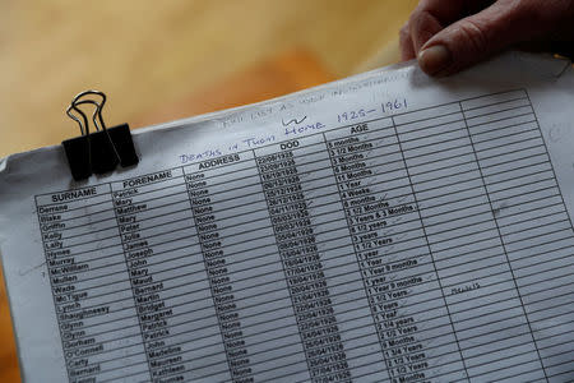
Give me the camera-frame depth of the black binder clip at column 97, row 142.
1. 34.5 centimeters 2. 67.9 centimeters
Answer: 1
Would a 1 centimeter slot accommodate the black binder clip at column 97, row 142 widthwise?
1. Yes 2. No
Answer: 2
